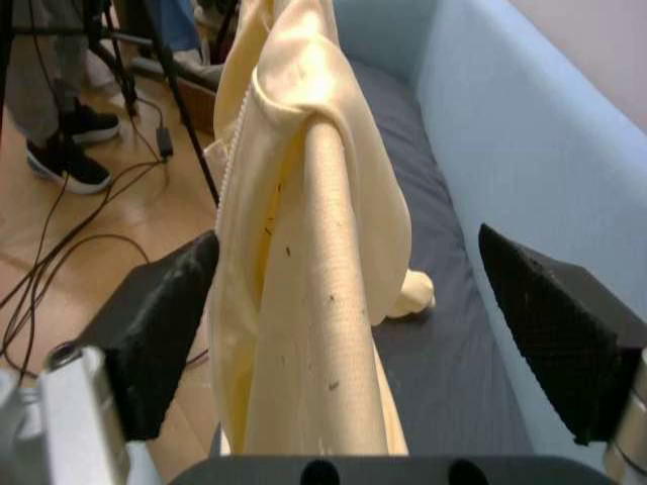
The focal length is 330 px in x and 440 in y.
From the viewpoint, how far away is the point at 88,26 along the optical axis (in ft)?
3.321

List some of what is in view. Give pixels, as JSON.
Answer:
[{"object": "shirt", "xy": [304, 152]}]

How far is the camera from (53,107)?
42.59 inches

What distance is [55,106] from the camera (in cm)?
108.7

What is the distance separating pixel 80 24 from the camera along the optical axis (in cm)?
100.8

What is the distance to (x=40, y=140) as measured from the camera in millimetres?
1106
